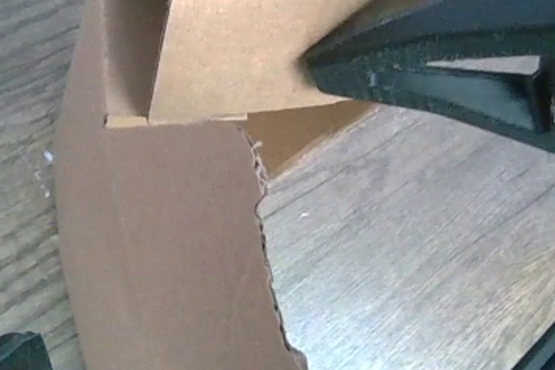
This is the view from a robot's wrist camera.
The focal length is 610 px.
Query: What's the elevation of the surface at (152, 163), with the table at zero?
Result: It's 19.3 cm up.
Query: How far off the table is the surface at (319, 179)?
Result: It's 0.0 cm up.
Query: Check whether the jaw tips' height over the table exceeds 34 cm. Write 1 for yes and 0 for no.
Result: 0
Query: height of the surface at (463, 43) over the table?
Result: Its height is 23.5 cm.
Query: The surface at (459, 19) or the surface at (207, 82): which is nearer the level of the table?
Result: It's the surface at (207, 82).
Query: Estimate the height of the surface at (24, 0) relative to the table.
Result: Its height is 0.0 cm.
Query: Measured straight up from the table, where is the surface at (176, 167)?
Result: Its height is 19.9 cm.
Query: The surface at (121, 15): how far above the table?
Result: It's 18.7 cm up.
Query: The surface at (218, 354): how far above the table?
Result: It's 20.3 cm up.
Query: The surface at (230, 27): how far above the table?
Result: It's 20.7 cm up.
